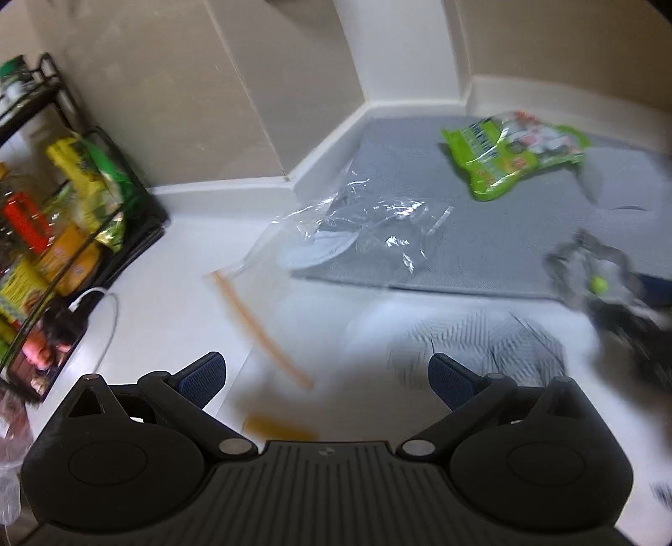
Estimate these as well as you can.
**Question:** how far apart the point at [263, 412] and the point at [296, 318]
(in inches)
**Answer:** approx. 3.1 in

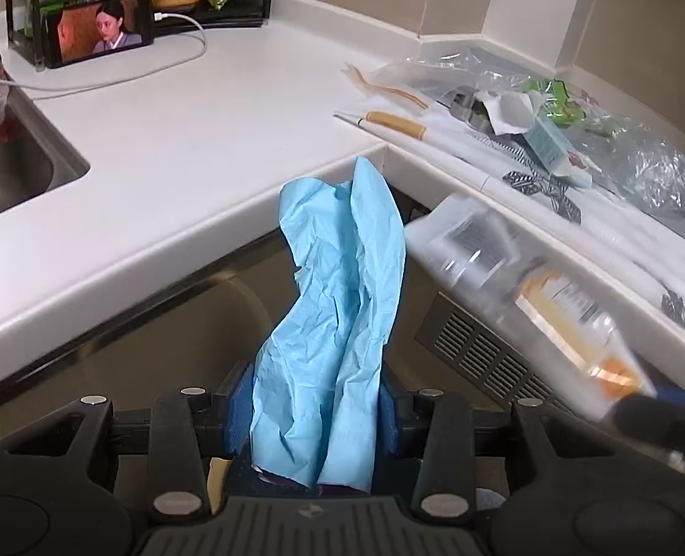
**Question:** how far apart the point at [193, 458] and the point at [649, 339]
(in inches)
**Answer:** approx. 15.1 in

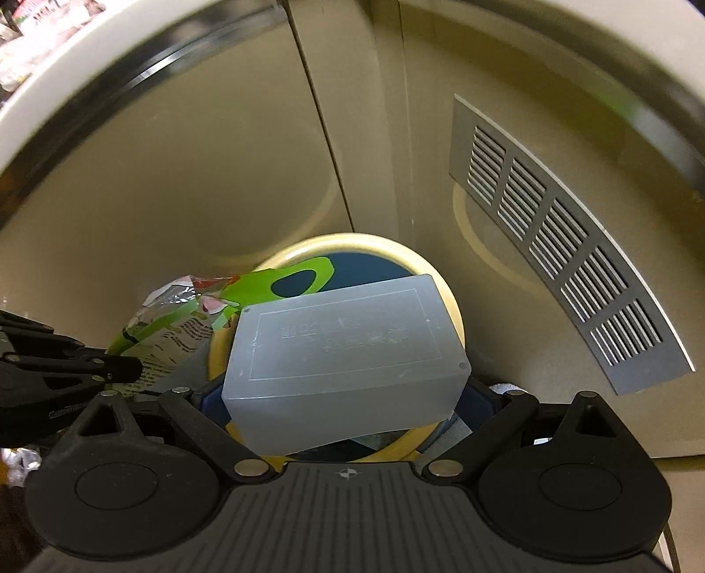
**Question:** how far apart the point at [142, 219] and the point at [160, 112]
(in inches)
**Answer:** approx. 4.6 in

